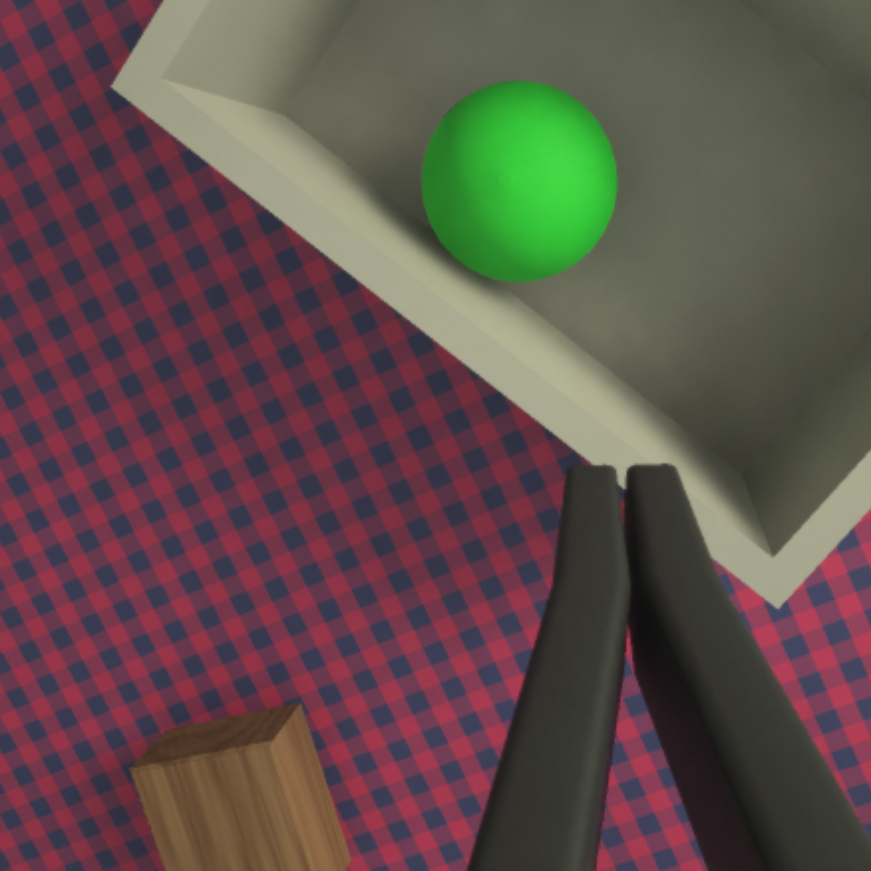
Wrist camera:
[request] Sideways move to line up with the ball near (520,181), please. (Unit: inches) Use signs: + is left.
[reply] 0.4
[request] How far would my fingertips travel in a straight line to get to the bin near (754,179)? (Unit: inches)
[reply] 5.5
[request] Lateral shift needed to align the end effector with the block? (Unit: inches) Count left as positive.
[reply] 3.3
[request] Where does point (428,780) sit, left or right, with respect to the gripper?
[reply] left
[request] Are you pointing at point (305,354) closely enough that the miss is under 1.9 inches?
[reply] No.
